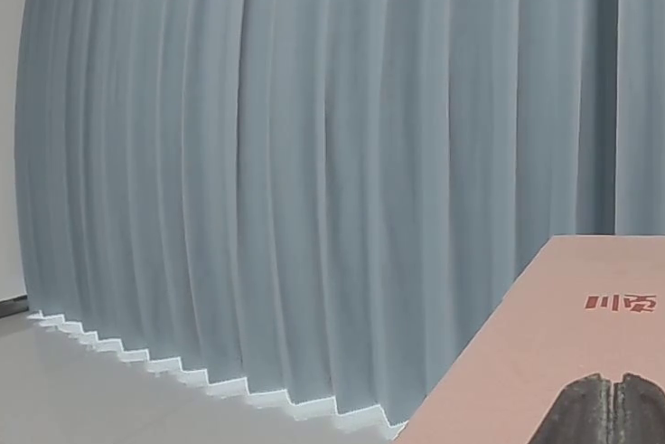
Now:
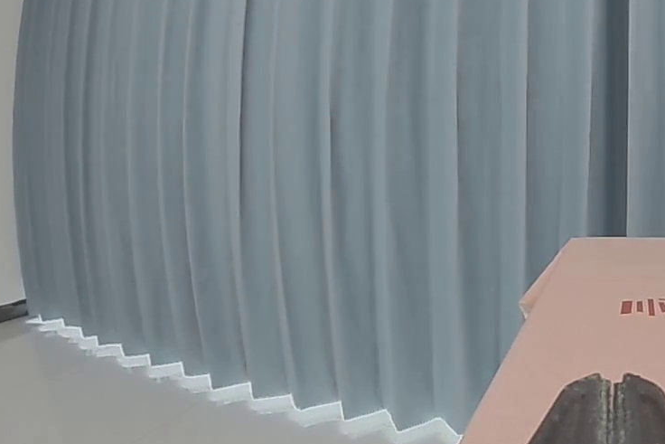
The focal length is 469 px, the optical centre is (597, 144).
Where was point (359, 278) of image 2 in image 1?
[353, 275]
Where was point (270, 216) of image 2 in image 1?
[266, 213]
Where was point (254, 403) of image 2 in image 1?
[250, 398]
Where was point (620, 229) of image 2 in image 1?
[608, 227]
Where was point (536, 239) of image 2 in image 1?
[526, 237]
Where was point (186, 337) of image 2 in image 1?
[184, 332]
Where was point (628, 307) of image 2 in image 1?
[593, 303]
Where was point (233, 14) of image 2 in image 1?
[231, 14]
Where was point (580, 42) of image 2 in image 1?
[570, 43]
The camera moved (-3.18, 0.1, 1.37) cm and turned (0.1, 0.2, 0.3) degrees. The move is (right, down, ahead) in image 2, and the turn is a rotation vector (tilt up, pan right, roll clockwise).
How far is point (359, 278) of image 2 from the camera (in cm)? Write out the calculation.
Same point in image 1: (353, 275)
Lens distortion: too large to triangulate
Depth ~ 130.1 cm
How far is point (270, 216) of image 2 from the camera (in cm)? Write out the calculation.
Same point in image 1: (266, 213)
Lens distortion: too large to triangulate
Depth ~ 128.6 cm
